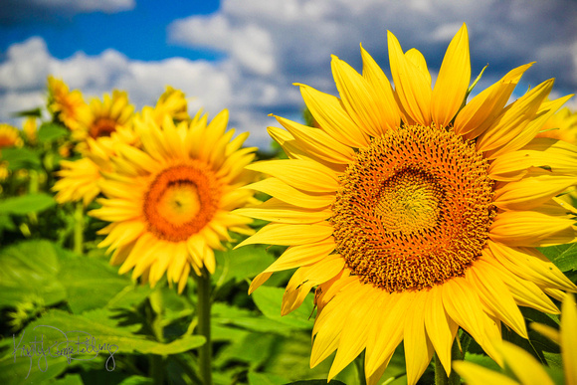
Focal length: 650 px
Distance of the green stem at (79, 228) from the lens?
approx. 127.6 centimetres
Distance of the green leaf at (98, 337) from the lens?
approx. 60.5 centimetres
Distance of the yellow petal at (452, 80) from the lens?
approx. 48.7 centimetres
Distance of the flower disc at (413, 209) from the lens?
approx. 52.1 centimetres
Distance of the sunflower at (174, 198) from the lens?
approx. 81.5 centimetres
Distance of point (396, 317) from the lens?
approx. 47.9 centimetres
